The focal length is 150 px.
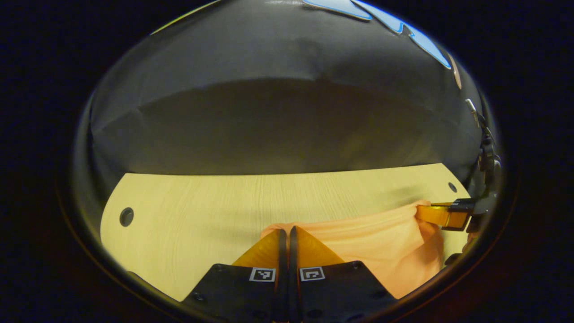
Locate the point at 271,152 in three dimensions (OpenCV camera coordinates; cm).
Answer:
(-2.8, -2.4, 25.0)

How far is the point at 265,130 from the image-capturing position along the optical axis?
0.222 m

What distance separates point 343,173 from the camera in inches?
12.46

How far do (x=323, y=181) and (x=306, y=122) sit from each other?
14.6 cm

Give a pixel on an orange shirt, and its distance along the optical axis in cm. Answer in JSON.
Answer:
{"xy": [385, 242], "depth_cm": 16.0}

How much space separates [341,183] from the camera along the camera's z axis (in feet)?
0.960

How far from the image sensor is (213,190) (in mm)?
254

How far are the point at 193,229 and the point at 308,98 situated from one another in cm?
30.2

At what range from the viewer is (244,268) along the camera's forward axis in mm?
59

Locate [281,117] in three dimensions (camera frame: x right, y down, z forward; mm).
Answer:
(-9, -82, 210)

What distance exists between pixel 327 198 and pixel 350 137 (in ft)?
0.460

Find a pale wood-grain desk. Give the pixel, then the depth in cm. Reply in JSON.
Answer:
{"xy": [202, 211], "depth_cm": 21.2}

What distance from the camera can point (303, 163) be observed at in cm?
27.9

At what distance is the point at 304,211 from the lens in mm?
233

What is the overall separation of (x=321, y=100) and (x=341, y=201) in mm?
207

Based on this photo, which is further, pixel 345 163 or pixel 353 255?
pixel 345 163

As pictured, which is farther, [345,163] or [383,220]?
[345,163]

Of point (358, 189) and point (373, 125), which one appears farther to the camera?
point (358, 189)

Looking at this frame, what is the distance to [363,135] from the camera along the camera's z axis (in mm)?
253
